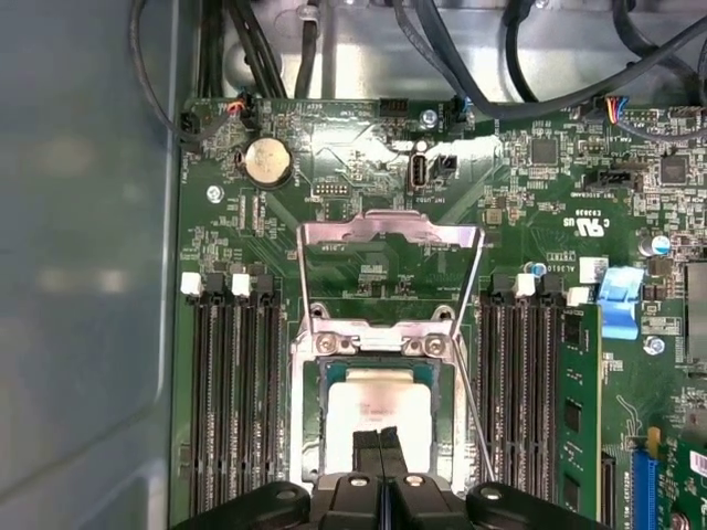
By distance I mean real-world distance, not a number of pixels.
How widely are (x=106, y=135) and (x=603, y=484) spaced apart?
0.757 feet

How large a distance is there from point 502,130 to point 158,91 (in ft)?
0.48

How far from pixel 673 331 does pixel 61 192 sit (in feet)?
0.78

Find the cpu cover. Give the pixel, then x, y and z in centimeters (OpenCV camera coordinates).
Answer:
(392,229), at (1.3, -1.3, 14.1)

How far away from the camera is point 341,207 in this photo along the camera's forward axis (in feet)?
0.64

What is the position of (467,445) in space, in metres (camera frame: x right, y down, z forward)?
(0.050, 0.076, 0.188)

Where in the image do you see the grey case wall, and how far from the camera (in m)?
[88, 276], 0.136 m

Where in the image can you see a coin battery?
[267, 161]

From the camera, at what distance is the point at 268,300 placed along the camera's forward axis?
17.9 centimetres

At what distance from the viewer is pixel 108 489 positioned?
148mm

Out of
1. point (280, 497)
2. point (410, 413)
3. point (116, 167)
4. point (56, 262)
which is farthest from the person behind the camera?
point (410, 413)

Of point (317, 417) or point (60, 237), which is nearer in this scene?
point (60, 237)

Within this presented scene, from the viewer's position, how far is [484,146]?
19.5cm

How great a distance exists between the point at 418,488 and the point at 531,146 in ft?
0.51

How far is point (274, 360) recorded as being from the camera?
7.44 inches

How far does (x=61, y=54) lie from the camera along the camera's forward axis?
0.397 feet

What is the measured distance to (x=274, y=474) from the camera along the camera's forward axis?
188 millimetres

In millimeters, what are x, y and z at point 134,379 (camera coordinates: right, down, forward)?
(-82, 41, 164)

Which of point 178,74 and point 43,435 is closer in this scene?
point 43,435

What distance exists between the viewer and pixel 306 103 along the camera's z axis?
0.20m
